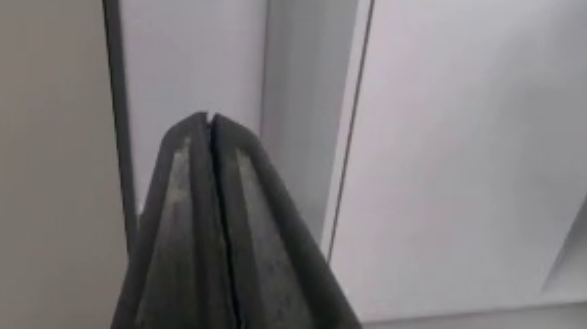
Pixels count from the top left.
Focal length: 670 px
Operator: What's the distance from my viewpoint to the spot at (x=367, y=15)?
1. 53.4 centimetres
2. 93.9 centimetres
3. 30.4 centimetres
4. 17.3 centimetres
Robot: 1. 53.4 centimetres
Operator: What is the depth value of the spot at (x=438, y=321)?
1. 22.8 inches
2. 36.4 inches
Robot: 2. 36.4 inches
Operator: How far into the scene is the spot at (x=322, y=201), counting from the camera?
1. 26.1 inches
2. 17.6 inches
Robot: 1. 26.1 inches
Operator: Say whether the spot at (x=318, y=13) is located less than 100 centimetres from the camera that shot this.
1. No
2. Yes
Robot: 2. Yes
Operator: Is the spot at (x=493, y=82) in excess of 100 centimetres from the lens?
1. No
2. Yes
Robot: 1. No
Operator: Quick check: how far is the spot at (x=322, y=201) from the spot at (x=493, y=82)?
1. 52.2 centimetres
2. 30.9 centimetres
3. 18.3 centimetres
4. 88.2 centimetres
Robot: 3. 18.3 centimetres
